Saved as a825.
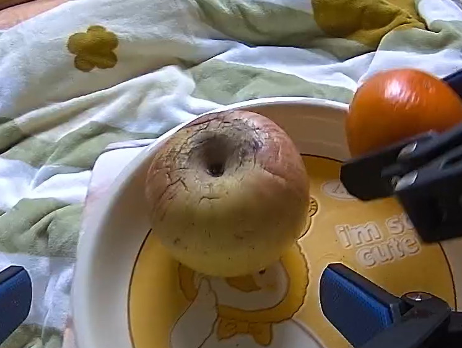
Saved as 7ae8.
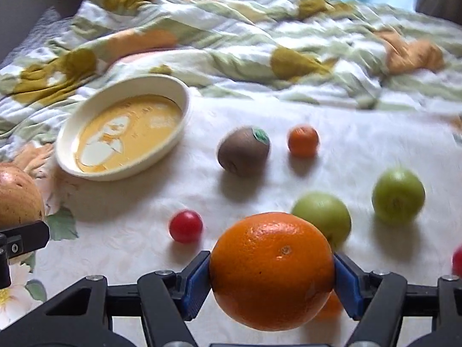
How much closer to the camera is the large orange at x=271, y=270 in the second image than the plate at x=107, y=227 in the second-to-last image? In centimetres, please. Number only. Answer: 9
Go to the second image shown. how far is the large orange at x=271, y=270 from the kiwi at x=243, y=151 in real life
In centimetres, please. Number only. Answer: 22
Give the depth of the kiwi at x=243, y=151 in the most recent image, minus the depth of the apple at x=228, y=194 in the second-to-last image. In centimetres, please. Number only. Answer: 14
